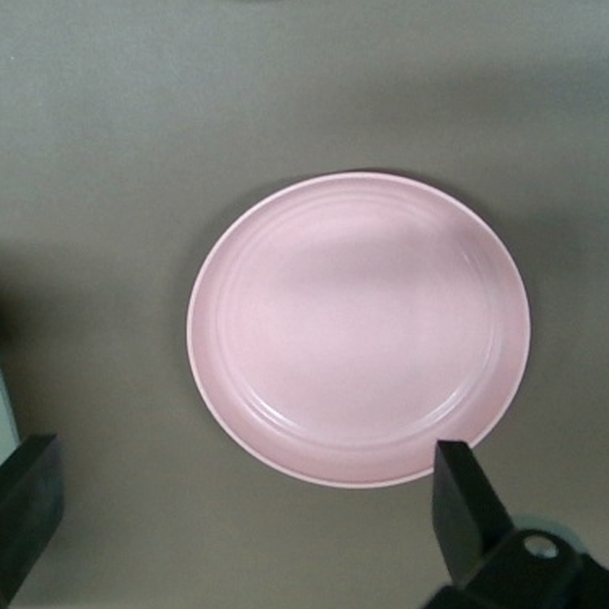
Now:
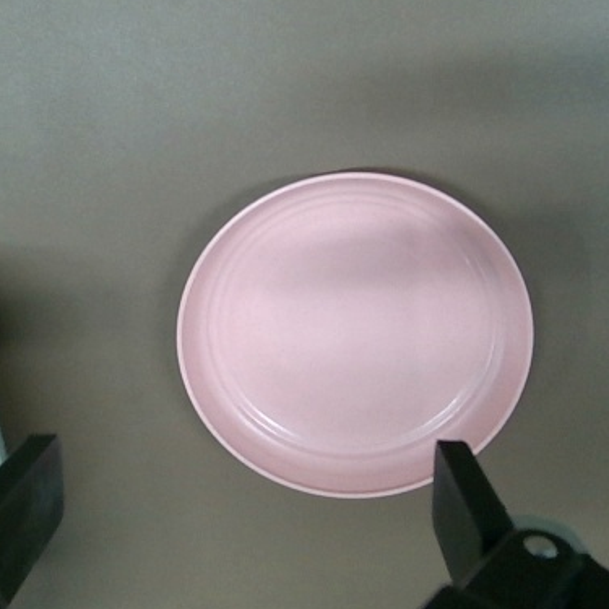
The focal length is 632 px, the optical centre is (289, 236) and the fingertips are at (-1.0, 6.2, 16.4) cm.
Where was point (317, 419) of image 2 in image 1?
[321, 412]
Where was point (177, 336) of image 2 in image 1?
[187, 331]
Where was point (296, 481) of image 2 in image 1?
[301, 472]
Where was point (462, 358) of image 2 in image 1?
[461, 353]
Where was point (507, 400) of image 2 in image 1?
[504, 394]
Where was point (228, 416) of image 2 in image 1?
[236, 409]
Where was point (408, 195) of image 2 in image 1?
[410, 195]
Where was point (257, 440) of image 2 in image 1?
[264, 432]
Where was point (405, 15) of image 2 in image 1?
[407, 22]
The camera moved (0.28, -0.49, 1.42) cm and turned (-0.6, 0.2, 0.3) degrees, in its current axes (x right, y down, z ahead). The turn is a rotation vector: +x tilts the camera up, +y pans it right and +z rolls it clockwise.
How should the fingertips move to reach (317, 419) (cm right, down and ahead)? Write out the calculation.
In image 1: (321, 412)
Lens distortion: small
With the camera's turn undone = (321, 412) rotated by (0.6, -0.2, -0.3) degrees = (320, 405)
Shift in y = 405 - 419 = -14 px
Pixels from centre = 405 - 236 = 169 px
Depth = (focal length * move down - pixels from centre * move ahead) / shift = (632 * (-0.49) - 169 * 1.42) / (-14) = (-309.68 - 239.98) / (-14) = -549.66 / (-14) = 39.3 cm
Right of the camera = (x - centre x) * depth / focal length = (317 - 289) * 39.3 / 632 = 1.7 cm
Down from the camera = (y - centre y) * depth / focal length = (419 - 236) * 39.3 / 632 = 11.4 cm
From the fingertips = (right, down, depth) - fingertips = (1.7, 11.4, 39.3) - (-1.0, 6.2, 16.4) = (2.7, 5.2, 22.9) cm
Would closing now pinch that exact spot? no
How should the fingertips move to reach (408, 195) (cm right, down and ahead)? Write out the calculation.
In image 1: (410, 195)
Lens distortion: small
With the camera's turn undone = (410, 195) rotated by (0.6, -0.2, -0.3) degrees = (408, 188)
Shift in y = 188 - 195 = -7 px, too small to triangulate
Depth by eye ~ 34.4 cm
Right of the camera = (x - centre x) * depth / focal length = (408 - 289) * 34.4 / 632 = 6.5 cm
Down from the camera = (y - centre y) * depth / focal length = (195 - 236) * 34.4 / 632 = -2.2 cm
From the fingertips = (right, down, depth) - fingertips = (6.5, -2.2, 34.4) - (-1.0, 6.2, 16.4) = (7.5, -8.4, 18.0) cm
Would closing now pinch that exact spot? no
